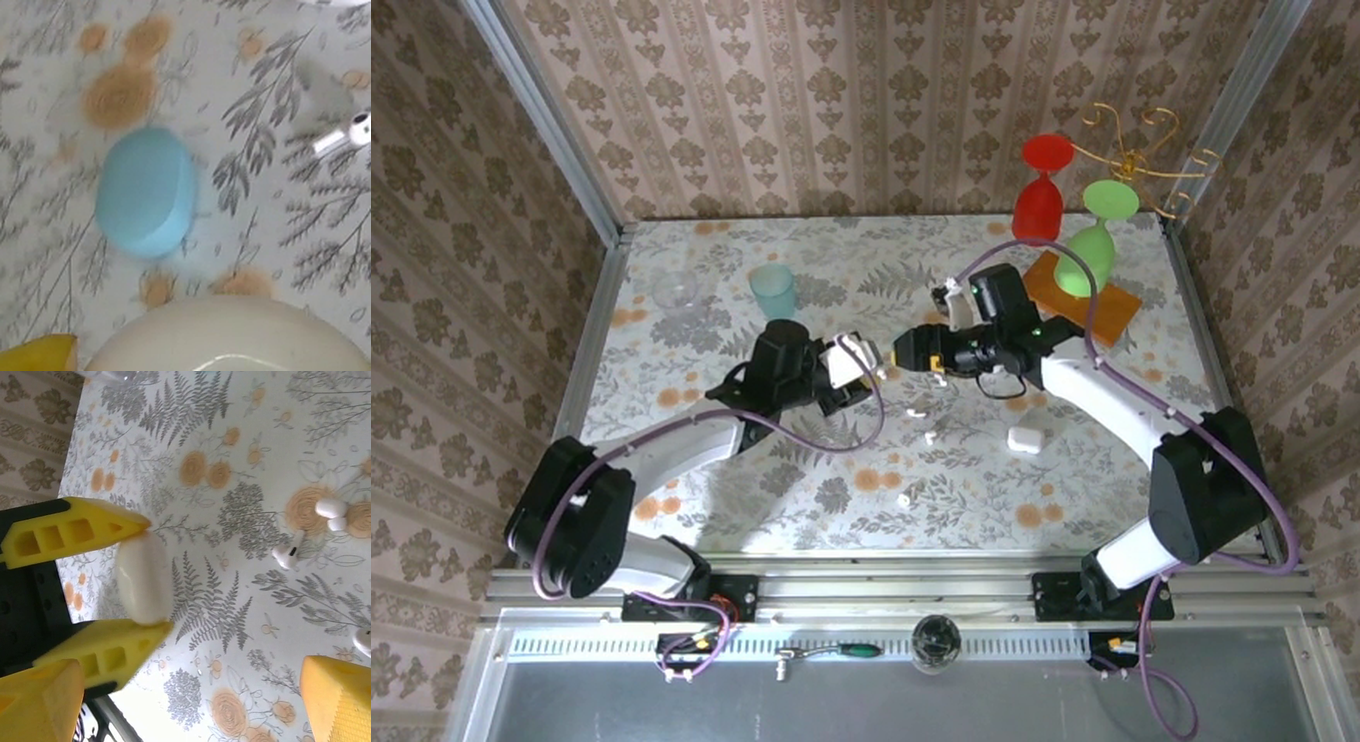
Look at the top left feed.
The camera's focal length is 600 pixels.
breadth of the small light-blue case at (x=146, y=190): 4.3 centimeters
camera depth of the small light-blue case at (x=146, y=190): 26.2 centimeters
